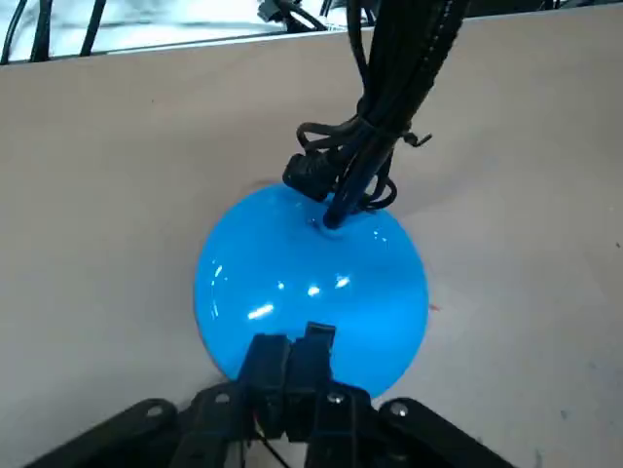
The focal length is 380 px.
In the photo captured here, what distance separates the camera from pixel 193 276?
0.22m

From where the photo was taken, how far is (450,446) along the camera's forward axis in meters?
0.09

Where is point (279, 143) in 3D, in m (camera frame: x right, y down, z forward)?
(-0.024, -0.066, 0.262)

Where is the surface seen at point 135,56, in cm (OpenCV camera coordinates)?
(-12.7, -12.9, 26.5)

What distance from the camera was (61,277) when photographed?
0.671ft

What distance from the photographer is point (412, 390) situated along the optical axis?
0.22 m

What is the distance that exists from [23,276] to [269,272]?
0.432 ft

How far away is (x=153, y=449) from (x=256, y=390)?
3.0 cm

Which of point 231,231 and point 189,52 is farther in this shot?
point 189,52

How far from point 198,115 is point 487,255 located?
0.730 ft

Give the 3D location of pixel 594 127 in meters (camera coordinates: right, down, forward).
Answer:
(0.248, -0.098, 0.331)

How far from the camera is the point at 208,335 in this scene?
0.20 m

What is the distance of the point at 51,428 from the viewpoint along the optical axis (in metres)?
0.18

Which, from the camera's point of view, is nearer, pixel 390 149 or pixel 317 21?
pixel 390 149

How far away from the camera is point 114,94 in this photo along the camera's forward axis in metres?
0.25

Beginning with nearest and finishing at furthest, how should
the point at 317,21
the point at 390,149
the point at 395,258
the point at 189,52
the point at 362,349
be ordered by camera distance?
the point at 390,149, the point at 362,349, the point at 395,258, the point at 189,52, the point at 317,21

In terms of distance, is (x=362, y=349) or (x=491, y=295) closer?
(x=362, y=349)

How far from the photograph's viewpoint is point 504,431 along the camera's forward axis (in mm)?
220

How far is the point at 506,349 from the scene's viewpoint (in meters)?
0.24

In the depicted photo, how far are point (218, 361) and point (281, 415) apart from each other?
3.77 inches

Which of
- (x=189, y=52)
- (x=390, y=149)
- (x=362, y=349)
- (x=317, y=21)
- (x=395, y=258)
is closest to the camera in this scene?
(x=390, y=149)

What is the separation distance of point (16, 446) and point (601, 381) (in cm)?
33.3

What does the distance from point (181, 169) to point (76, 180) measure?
0.06 metres
